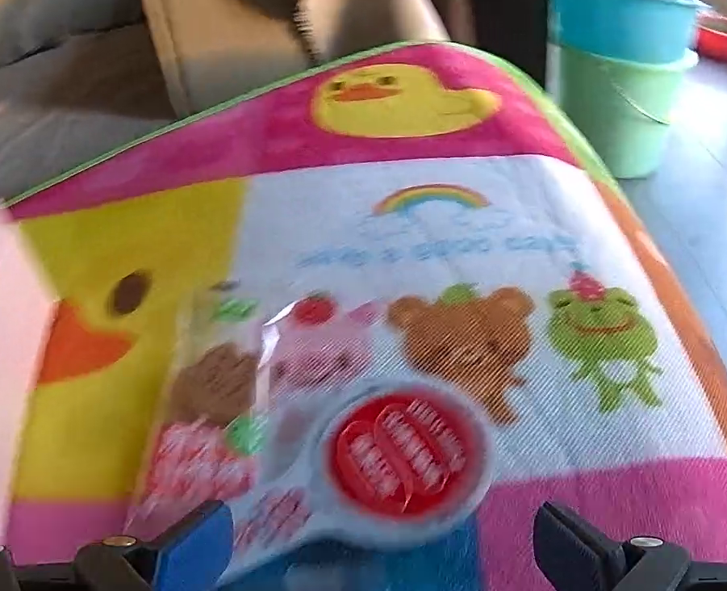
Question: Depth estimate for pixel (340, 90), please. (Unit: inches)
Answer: Depth: 16.5 inches.

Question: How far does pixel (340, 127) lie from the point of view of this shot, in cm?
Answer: About 37.9 centimetres from the camera.

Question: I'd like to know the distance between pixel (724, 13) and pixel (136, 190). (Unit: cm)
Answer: roughly 293.4 centimetres

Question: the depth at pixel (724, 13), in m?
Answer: Depth: 2.251 metres.

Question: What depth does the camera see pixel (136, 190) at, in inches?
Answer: That's 14.0 inches.

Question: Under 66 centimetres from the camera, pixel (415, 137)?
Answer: Yep.

